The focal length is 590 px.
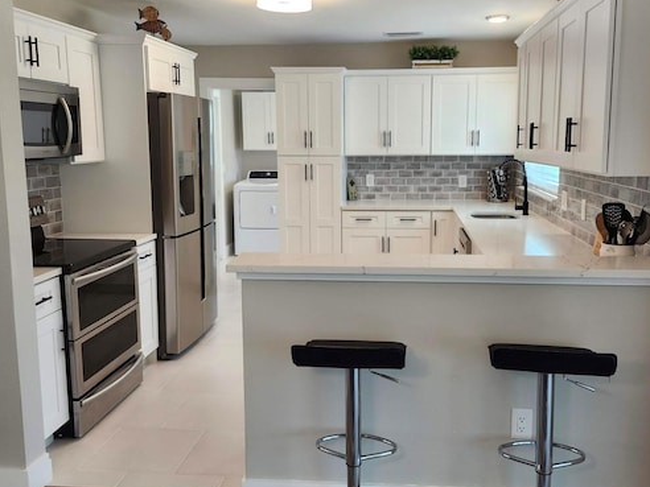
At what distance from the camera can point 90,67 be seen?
12.4 ft

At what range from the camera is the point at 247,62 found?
569cm

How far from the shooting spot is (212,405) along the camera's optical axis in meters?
3.46

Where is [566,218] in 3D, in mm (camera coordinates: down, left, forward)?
(-159, -1528, 3665)

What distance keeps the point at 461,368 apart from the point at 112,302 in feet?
6.69

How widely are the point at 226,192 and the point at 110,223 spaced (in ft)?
11.9

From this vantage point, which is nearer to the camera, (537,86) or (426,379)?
(426,379)

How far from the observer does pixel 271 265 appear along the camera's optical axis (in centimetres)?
222

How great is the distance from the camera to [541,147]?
3154mm

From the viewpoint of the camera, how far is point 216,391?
3660 millimetres

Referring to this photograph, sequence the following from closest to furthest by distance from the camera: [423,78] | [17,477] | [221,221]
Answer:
1. [17,477]
2. [423,78]
3. [221,221]

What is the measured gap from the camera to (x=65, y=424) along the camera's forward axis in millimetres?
3065

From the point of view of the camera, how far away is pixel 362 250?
5425 mm

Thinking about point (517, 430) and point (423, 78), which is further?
point (423, 78)

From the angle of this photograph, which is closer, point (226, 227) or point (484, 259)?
point (484, 259)

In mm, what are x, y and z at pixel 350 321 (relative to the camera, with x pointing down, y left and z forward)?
(297, -100, 2260)

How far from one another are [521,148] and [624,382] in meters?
1.88

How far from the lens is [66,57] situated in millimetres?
3531

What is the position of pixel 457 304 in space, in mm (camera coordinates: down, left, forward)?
(228, -500, 2203)

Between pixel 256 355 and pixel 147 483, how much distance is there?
87cm

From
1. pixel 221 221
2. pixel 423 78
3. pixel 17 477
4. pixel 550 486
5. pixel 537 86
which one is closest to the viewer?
pixel 550 486

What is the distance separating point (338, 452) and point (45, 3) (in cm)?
325

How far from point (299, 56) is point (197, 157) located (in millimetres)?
1876
